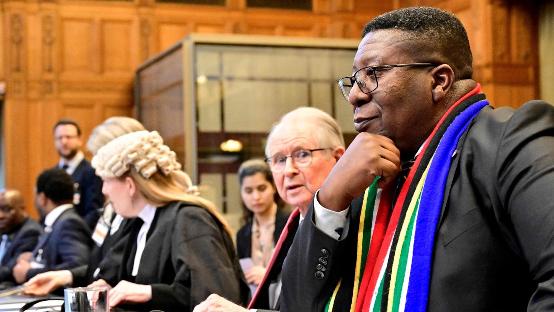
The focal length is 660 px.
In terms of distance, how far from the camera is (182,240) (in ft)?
9.45

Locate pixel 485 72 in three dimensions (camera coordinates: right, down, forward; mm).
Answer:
(2577, -1030, 8219)

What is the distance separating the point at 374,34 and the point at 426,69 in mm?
150

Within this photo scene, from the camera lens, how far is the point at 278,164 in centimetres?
260

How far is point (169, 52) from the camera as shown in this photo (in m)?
7.20

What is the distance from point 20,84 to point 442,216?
8.16m

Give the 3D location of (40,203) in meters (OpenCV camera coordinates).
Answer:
(-1.65, 0.33, 4.65)

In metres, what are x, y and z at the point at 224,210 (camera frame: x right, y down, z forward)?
(-0.54, 0.57, 6.87)

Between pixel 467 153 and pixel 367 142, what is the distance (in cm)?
23

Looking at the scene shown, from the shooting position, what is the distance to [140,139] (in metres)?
3.15

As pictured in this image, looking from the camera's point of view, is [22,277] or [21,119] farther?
[21,119]

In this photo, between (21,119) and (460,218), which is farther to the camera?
(21,119)

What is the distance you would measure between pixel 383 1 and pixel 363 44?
8772 mm

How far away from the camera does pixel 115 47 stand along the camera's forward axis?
8938 mm

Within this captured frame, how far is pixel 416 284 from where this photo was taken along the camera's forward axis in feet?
4.21

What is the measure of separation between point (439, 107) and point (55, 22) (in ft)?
26.5

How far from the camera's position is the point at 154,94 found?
318 inches

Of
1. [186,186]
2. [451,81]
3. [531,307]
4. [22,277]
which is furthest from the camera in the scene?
[22,277]

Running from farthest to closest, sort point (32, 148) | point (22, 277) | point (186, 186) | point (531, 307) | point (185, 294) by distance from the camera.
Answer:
point (32, 148), point (22, 277), point (186, 186), point (185, 294), point (531, 307)

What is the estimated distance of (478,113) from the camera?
1399 mm

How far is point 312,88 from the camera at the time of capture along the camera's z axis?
709cm

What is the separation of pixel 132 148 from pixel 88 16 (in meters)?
6.30

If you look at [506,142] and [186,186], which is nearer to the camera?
[506,142]
